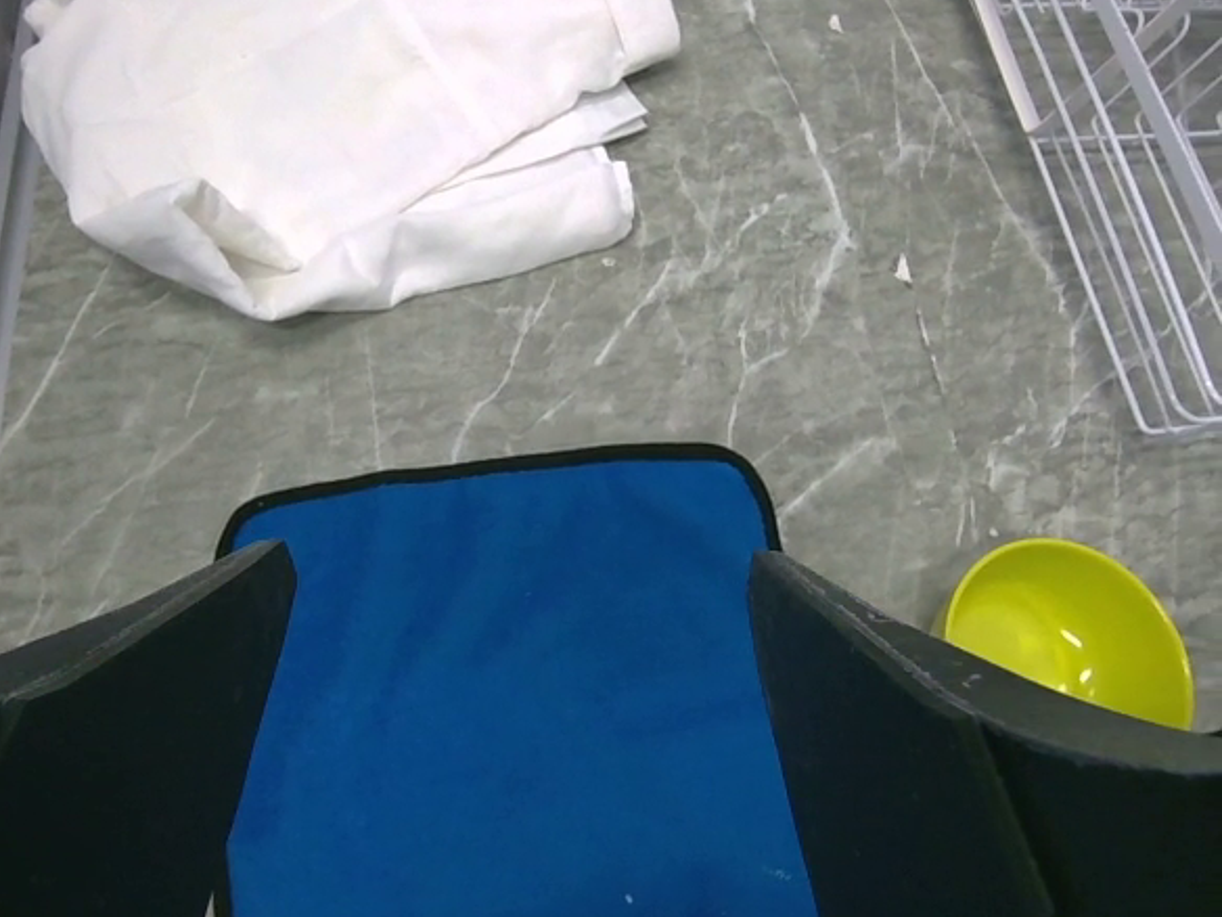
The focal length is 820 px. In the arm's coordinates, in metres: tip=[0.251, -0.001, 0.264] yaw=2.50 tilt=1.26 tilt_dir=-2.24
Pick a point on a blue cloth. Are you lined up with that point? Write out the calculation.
Blue cloth: pixel (517, 765)
Going straight down, the gripper lands at: (499, 701)
Error right in the image ≈ 0.010 m
Error up in the image ≈ -0.028 m
Image right, in the arm's axes = (cos(yaw), sin(yaw)) = (cos(2.50), sin(2.50)) = (-0.801, 0.598)
Image up, in the arm's axes = (-sin(yaw), cos(yaw)) = (-0.598, -0.801)
Move = error right × image right + error up × image up = 0.010 × (-0.801, 0.598) + (-0.028) × (-0.598, -0.801) = (0.009, 0.028) m
Goal = tip + move = (0.251, -0.001) + (0.009, 0.028) = (0.260, 0.027) m
Length of the move = √(0.009² + 0.028²) = 0.029 m
Lined up (within 0.02 m)? 0.029 ≥ 0.02, so no
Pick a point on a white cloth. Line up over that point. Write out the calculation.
White cloth: pixel (298, 137)
Going straight down, the gripper lands at: (499, 701)
Error right in the image ≈ -0.124 m
Error up in the image ≈ 0.304 m
Image right, in the arm's axes = (cos(yaw), sin(yaw)) = (cos(2.50), sin(2.50)) = (-0.801, 0.598)
Image up, in the arm's axes = (-sin(yaw), cos(yaw)) = (-0.598, -0.801)
Move = error right × image right + error up × image up = -0.124 × (-0.801, 0.598) + 0.304 × (-0.598, -0.801) = (-0.082, -0.318) m
Goal = tip + move = (0.251, -0.001) + (-0.082, -0.318) = (0.169, -0.319) m
Length of the move = √((-0.082)² + (-0.318)²) = 0.328 m
Lined up before the move (within 0.02 m)? 0.328 ≥ 0.02, so no
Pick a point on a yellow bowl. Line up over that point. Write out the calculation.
Yellow bowl: pixel (1051, 610)
Going straight down, the gripper lands at: (499, 701)
Error right in the image ≈ 0.273 m
Error up in the image ≈ 0.047 m
Image right, in the arm's axes = (cos(yaw), sin(yaw)) = (cos(2.50), sin(2.50)) = (-0.801, 0.598)
Image up, in the arm's axes = (-sin(yaw), cos(yaw)) = (-0.598, -0.801)
Move = error right × image right + error up × image up = 0.273 × (-0.801, 0.598) + 0.047 × (-0.598, -0.801) = (-0.247, 0.126) m
Goal = tip + move = (0.251, -0.001) + (-0.247, 0.126) = (0.004, 0.125) m
Length of the move = √((-0.247)² + 0.126²) = 0.277 m
Lined up before the move (within 0.02 m)? 0.277 ≥ 0.02, so no
